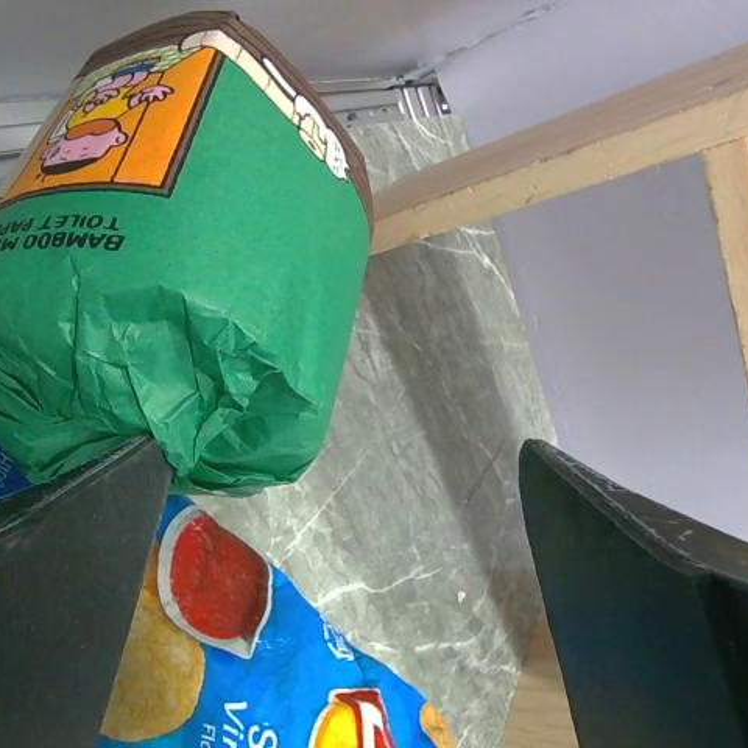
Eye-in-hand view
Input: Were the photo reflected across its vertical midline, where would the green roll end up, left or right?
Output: Right
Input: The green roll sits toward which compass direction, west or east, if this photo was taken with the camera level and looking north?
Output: West
